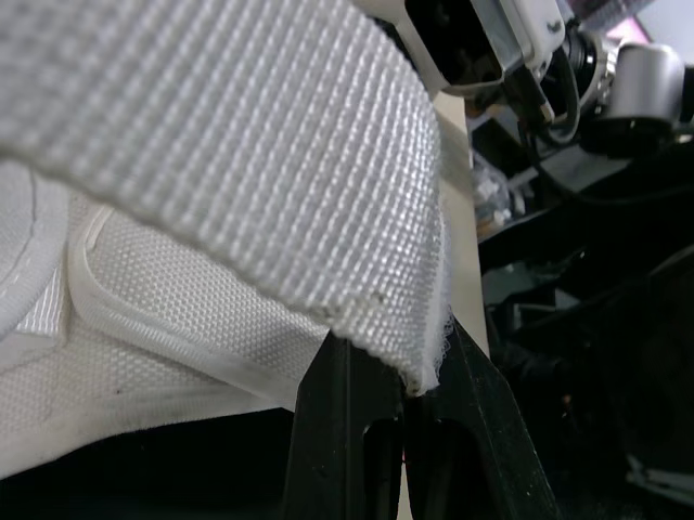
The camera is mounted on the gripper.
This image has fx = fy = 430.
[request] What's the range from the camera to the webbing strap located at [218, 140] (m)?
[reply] It's 0.059 m away.
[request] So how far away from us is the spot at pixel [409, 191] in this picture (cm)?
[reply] Somewhere near 6.3 cm.
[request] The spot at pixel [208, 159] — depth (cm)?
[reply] The spot at pixel [208, 159] sits about 5.9 cm away.
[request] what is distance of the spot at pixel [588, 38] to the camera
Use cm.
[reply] It's about 27.8 cm away.
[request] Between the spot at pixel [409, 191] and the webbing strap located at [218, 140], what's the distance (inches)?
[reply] Around 1.1 in, point to point.
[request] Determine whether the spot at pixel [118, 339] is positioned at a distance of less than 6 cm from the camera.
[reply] No.
